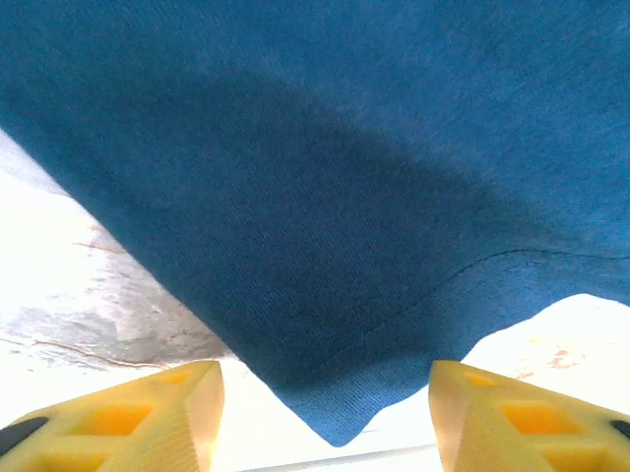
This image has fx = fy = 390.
Operator: Can you tell how far the point at column 272, row 260 is from the camera (inches)?
Robot: ~3.4 inches
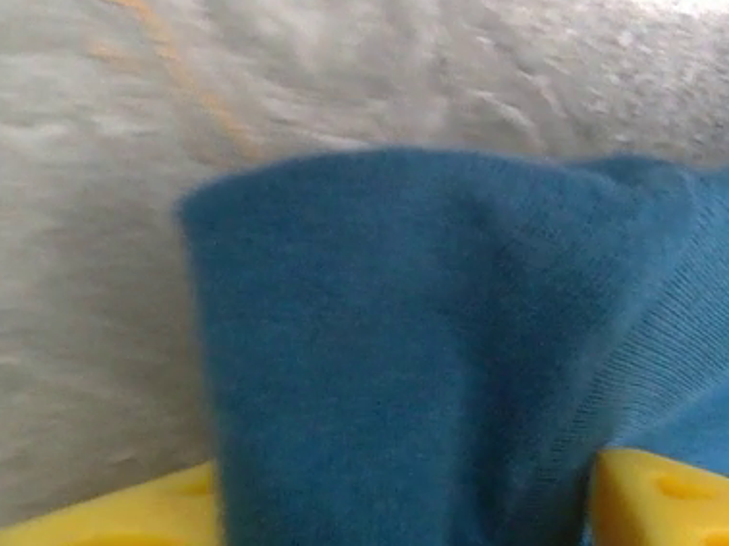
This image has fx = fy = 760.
Operator: Can you tell how far the point at column 39, row 491 is from the camera (inches)?
Robot: ~3.3 inches
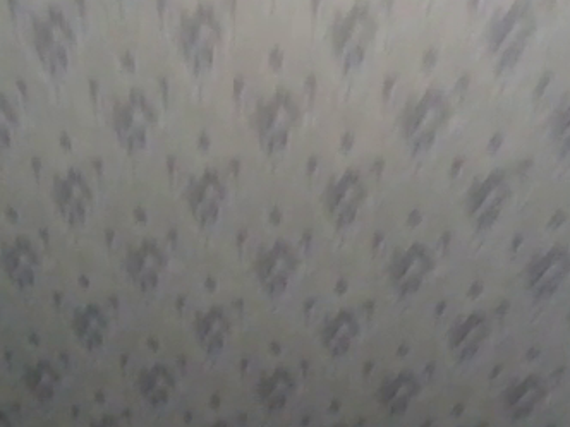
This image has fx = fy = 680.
Operator: Can you tell how far the point at column 175, row 290 is from the camera (inches)?
Robot: ~23.7 inches
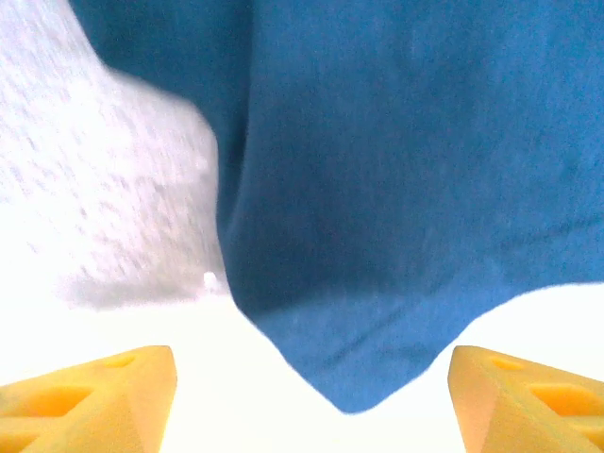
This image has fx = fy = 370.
Operator: Can you tell how far the point at column 136, row 172 is from the camera (inches)?
Robot: ~4.2 inches
